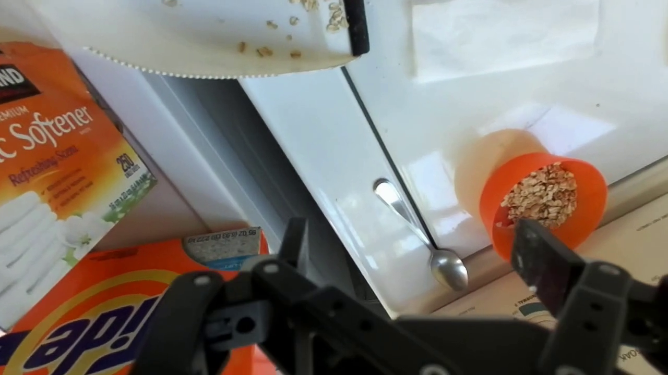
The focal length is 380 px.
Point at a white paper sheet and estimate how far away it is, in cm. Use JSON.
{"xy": [507, 36], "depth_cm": 34.1}
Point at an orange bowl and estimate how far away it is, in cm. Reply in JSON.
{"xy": [591, 203], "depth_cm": 39.7}
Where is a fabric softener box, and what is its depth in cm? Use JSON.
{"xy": [63, 161], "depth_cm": 25.4}
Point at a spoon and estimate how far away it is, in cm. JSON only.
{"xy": [448, 266], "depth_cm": 42.7}
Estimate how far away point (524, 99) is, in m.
0.367
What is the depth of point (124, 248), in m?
0.371
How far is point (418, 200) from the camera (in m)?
0.400
